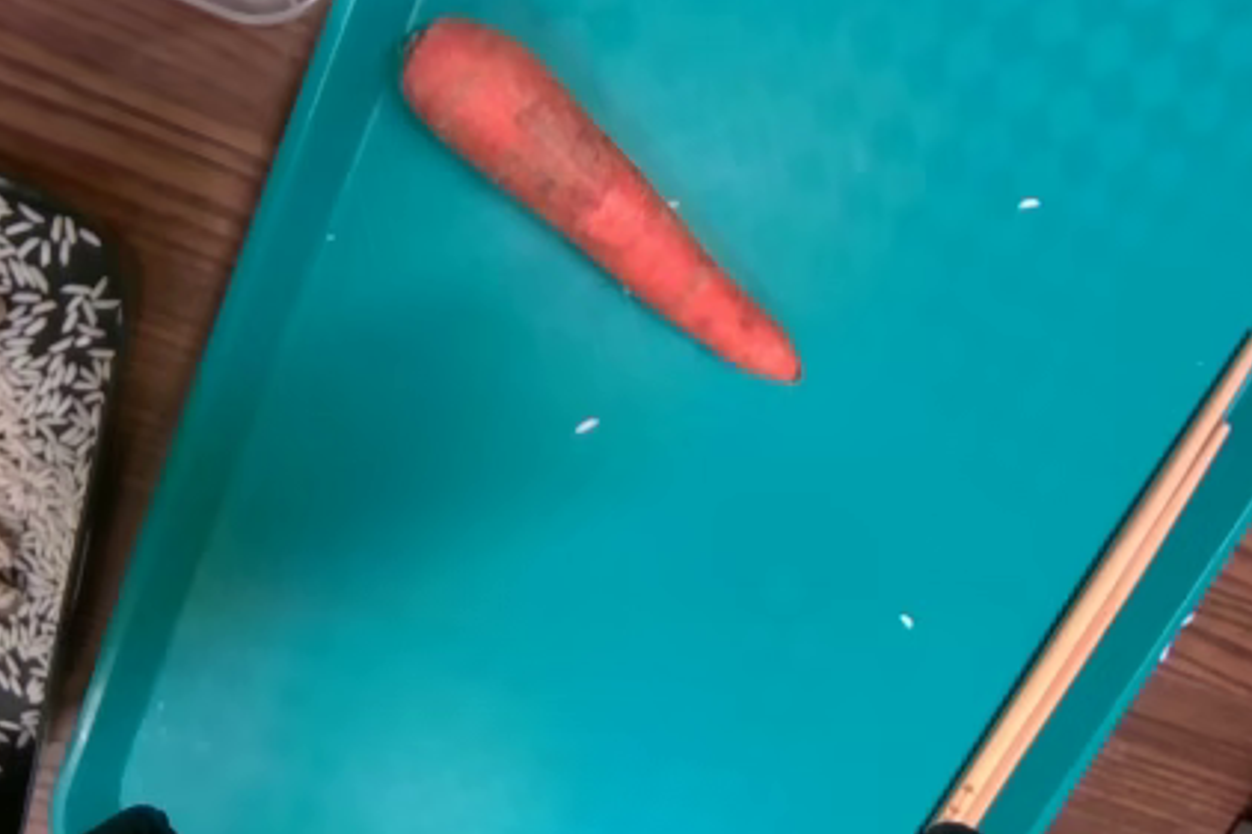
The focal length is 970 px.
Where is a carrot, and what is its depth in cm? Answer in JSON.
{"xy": [491, 99], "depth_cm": 21.8}
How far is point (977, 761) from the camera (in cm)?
32.9
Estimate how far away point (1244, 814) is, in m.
0.359
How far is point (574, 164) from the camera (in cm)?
22.6
